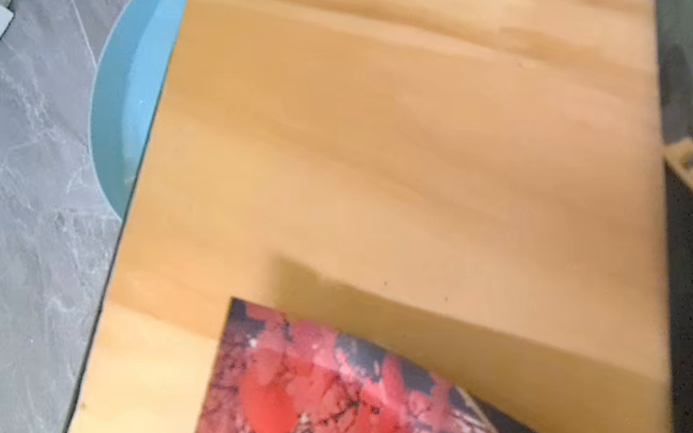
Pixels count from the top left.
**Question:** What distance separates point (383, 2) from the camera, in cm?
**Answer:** About 12.3 centimetres

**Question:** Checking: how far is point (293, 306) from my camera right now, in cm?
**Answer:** About 11.5 centimetres

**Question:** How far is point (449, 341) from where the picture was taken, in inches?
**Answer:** About 4.0 inches

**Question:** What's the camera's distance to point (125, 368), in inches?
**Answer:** About 4.9 inches

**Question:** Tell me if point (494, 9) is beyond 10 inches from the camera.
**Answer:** No

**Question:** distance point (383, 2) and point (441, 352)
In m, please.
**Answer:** About 0.063 metres

